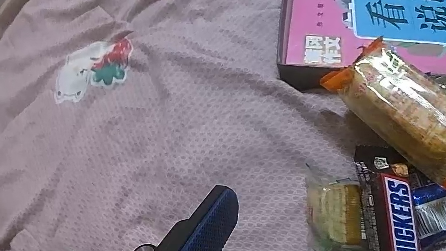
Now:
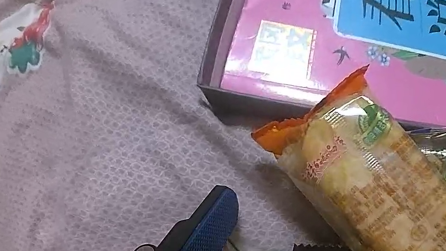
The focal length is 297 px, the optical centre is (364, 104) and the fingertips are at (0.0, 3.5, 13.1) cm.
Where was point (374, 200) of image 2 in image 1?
[401, 99]
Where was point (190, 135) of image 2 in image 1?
[271, 102]
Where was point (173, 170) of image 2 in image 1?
[260, 125]
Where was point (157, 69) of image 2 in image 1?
[239, 66]
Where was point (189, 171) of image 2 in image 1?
[273, 123]
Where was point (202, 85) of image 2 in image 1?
[282, 63]
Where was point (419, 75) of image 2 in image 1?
[418, 55]
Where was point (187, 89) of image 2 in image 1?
[267, 73]
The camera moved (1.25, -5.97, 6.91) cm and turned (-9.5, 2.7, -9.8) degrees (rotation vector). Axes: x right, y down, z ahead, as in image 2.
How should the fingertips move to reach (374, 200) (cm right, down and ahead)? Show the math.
Match in image 1: (401, 99)
Lens distortion: small
Corrected for the turn = (401, 99) rotated by (9.5, -2.7, 9.8) degrees = (392, 55)
Disparity in y = 55 - 200 = -145 px
Pixels from centre = 55 - 104 = -49 px
Depth = (focal length * move down - pixels from centre * move ahead) / disparity = (297 * (-5.97) - (-49) * 6.91) / (-145) = (-1773.09 - (-338.59)) / (-145) = -1434.5 / (-145) = 9.9 cm
Right of the camera = (x - centre x) * depth / focal length = (374 - 364) * 9.9 / 297 = 0.3 cm
Down from the camera = (y - centre y) * depth / focal length = (200 - 104) * 9.9 / 297 = 3.2 cm
From the fingertips = (right, down, depth) - fingertips = (0.3, 3.2, 9.9) - (0.0, 3.5, 13.1) = (0.3, -0.3, -3.2) cm
Between the fingers? maybe
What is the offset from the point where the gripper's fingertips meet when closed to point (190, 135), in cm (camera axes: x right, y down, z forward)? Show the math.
Match in image 1: (271, 102)
Lens distortion: large, but it mostly cancels out here
Corrected for the turn = (271, 102) rotated by (9.5, -2.7, 9.8) degrees = (259, 34)
Disparity in y = 34 - 135 = -101 px
Pixels from centre = 34 - 104 = -70 px
Depth = (focal length * move down - pixels from centre * move ahead) / disparity = (297 * (-5.97) - (-70) * 6.91) / (-101) = (-1773.09 - (-483.7)) / (-101) = -1289.39 / (-101) = 12.8 cm
Right of the camera ~ -8.6 cm
Down from the camera ~ 1.5 cm
From the fingertips = (right, down, depth) - fingertips = (-8.6, 1.5, 12.8) - (0.0, 3.5, 13.1) = (-8.6, -2.0, -0.3) cm
Between the fingers? no
